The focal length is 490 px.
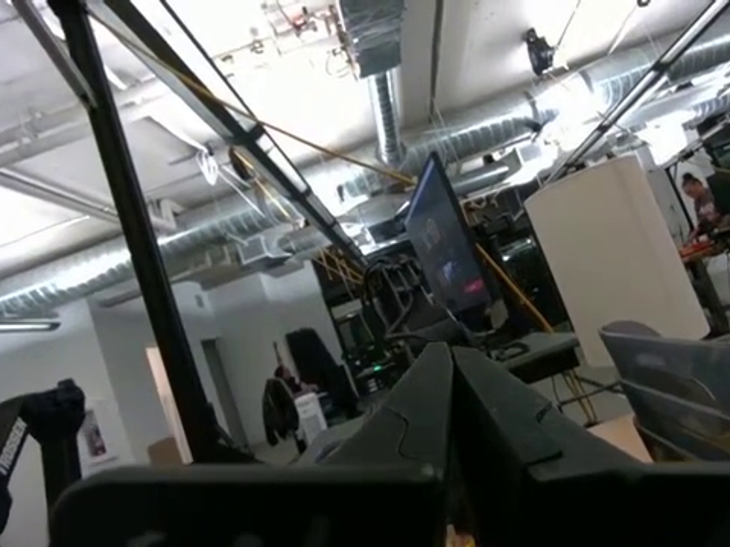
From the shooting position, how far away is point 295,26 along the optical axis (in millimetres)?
2659

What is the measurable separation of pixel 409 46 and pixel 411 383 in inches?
136.47

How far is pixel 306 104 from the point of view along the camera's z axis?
3.304 metres

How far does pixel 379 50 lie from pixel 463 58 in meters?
0.970

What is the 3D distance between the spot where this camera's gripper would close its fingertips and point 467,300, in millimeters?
1217

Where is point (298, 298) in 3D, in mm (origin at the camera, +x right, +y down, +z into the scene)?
(-656, 257, 5071)

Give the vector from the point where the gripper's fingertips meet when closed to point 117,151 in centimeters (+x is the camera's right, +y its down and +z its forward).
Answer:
(-41.6, -21.7, 72.1)

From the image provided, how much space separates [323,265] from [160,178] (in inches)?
70.02

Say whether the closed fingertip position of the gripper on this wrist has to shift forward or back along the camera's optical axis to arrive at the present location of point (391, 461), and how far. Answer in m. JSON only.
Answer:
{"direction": "back", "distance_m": 0.050}

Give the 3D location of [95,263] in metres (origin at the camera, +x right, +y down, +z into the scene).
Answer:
(-2.216, -0.080, 4.249)

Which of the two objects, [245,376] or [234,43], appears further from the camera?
[245,376]

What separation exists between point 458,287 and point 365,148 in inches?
116.60

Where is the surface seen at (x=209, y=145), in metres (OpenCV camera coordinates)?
(-1.049, -0.872, 3.448)

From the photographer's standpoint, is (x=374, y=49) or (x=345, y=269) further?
(x=345, y=269)

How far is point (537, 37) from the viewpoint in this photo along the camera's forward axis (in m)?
3.420

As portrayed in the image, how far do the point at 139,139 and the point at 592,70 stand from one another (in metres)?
3.355

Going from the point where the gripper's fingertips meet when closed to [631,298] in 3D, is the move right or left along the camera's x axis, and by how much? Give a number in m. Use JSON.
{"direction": "right", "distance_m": 0.310}

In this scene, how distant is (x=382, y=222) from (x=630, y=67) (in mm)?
2496

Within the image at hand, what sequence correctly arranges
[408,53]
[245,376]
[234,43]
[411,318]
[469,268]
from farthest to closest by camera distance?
[245,376]
[408,53]
[234,43]
[469,268]
[411,318]

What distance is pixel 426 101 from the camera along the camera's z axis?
3.841m

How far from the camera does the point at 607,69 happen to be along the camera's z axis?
375.8cm

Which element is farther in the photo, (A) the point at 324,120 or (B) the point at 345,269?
(B) the point at 345,269

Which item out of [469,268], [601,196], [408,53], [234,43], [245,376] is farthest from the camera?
[245,376]

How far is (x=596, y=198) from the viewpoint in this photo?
0.579m

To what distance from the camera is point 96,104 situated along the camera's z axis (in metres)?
0.834

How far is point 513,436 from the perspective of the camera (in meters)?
0.064

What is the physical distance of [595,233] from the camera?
59.2 centimetres
